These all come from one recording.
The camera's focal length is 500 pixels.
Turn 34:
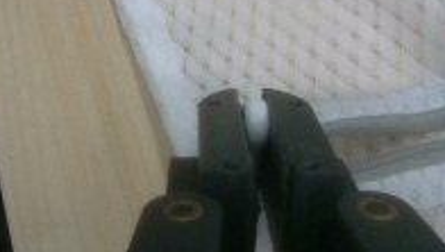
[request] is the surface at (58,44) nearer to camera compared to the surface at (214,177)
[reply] Nope
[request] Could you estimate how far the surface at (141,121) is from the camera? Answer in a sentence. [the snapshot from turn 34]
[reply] Its depth is about 14.8 centimetres.
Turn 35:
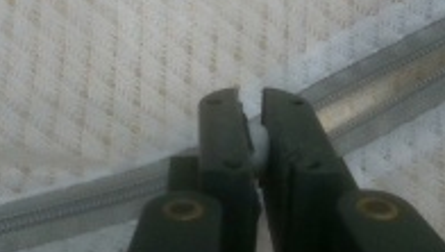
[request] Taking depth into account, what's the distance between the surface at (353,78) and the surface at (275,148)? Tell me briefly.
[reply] Just about 6.7 centimetres.
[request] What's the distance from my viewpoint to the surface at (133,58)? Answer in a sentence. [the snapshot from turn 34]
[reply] I'd estimate 15.1 centimetres.
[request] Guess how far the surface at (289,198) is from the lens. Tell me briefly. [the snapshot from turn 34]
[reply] 7.6 centimetres or so.
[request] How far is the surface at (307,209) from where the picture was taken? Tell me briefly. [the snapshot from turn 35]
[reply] Roughly 7.3 centimetres from the viewpoint.
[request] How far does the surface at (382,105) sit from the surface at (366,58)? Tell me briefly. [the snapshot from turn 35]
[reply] ~1.6 centimetres
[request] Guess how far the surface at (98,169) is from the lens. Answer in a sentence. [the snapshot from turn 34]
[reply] The camera is 14.6 centimetres from the surface at (98,169).
